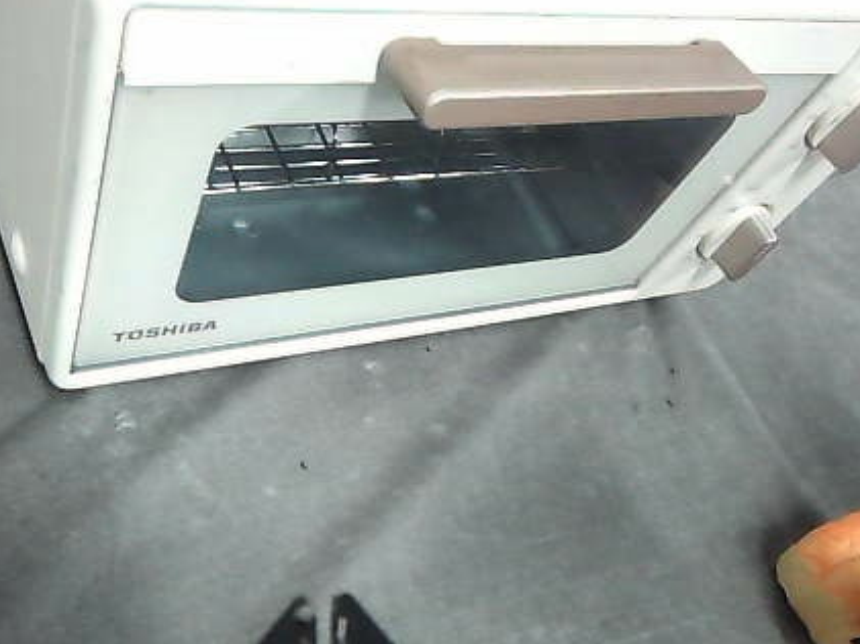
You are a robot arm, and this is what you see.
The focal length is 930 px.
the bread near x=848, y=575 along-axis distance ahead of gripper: 248 mm
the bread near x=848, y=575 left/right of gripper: right
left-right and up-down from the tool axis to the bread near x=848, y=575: right 233 mm / down 147 mm
